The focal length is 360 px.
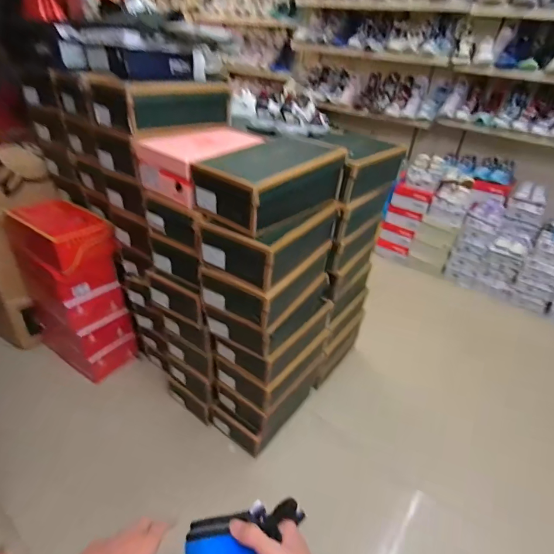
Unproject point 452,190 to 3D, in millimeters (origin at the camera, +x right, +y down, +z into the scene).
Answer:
(983, -484, 2018)

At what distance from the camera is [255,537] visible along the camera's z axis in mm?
415

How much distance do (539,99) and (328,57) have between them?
127.3 cm

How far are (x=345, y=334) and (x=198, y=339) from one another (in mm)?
592

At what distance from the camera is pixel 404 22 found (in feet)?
6.873

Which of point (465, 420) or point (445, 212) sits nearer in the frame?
point (465, 420)

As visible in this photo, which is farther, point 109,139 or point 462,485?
point 462,485

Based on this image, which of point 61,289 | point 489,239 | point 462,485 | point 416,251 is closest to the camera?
point 61,289

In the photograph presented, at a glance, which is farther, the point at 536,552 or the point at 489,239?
the point at 489,239

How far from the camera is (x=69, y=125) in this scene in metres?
1.038

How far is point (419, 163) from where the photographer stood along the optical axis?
2.003 metres

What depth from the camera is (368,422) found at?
142.0cm

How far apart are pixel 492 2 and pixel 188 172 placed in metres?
2.061

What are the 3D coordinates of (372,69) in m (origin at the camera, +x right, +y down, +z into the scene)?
(0.605, -1.312, 2.274)

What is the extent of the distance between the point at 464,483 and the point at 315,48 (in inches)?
103.35

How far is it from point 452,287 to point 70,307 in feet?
6.365

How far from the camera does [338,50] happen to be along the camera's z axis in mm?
2344

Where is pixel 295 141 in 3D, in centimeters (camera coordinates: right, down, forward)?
(4.6, -34.0, 90.2)

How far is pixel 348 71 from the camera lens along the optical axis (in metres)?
2.373

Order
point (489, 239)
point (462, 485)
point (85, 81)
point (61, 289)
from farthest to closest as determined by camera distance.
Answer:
point (489, 239) > point (462, 485) > point (61, 289) > point (85, 81)

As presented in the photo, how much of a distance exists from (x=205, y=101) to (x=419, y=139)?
6.340 ft

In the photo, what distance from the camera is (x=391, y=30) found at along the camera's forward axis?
2145 millimetres

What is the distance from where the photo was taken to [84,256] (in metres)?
1.097
